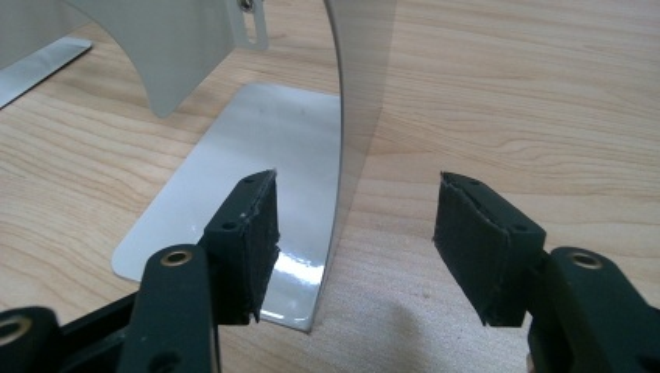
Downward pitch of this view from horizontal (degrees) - 49 deg
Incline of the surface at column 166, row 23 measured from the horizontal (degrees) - 76 deg
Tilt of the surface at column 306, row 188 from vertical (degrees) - 89 deg
